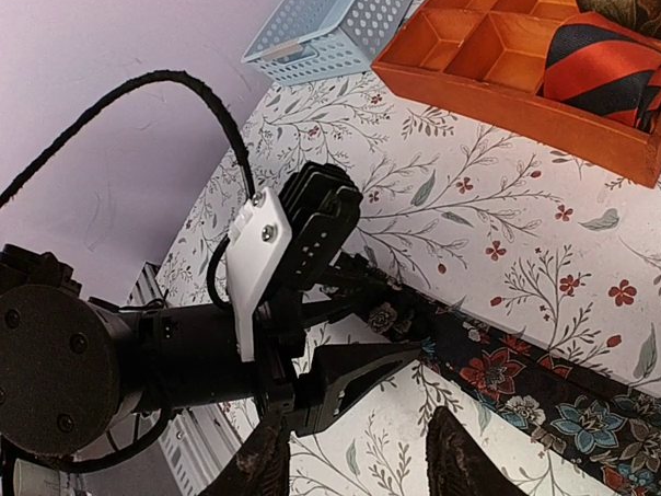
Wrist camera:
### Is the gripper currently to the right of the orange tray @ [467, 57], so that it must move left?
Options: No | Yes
No

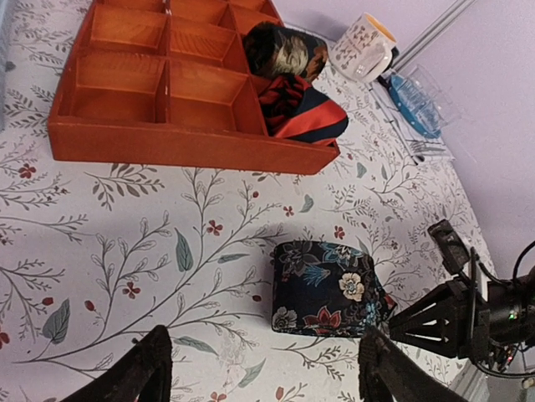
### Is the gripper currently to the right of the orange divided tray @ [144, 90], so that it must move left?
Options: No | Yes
Yes

